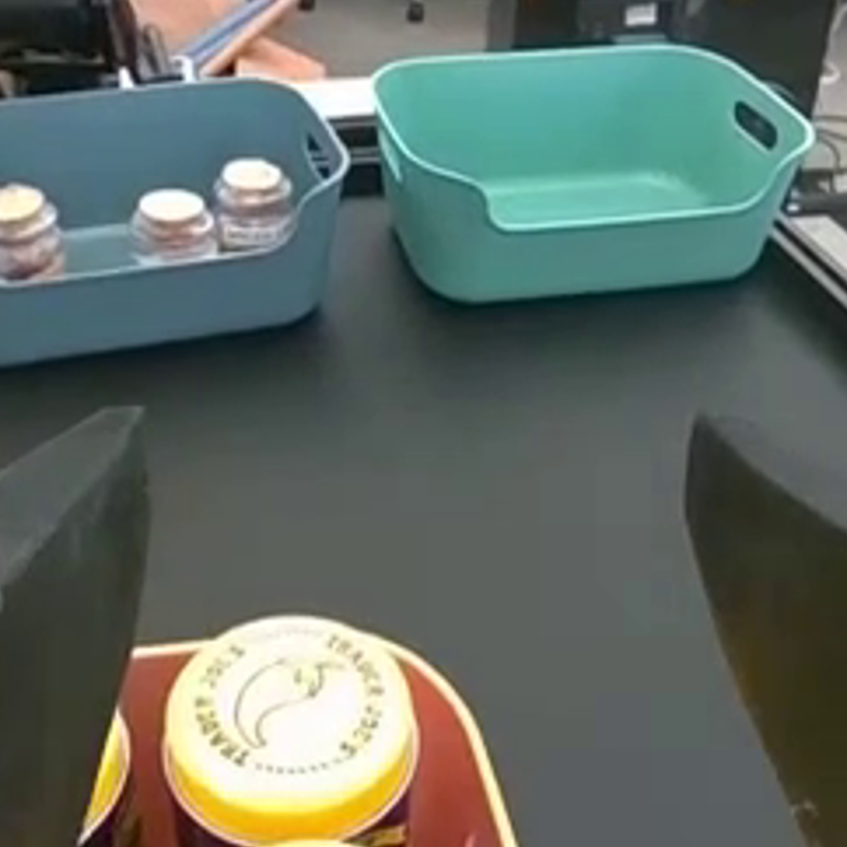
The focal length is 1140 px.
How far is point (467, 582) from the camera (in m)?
0.400
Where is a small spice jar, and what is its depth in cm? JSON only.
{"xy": [257, 218], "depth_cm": 54.2}
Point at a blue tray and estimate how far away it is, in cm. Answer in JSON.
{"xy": [99, 148], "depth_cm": 59.7}
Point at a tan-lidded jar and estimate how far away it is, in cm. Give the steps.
Position in the image: (288, 750)
Endpoints: (167, 757), (414, 732)
Apparent size = sqrt((414 - 167)^2 + (757 - 732)^2) = 248 px
True size: about 4.7 cm
Distance from the camera = focal length * true size / apparent size = 1140 * 4.7 / 248 = 21.6 cm
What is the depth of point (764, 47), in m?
2.569
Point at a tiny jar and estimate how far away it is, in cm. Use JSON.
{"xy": [169, 225], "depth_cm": 51.3}
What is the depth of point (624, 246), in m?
0.544
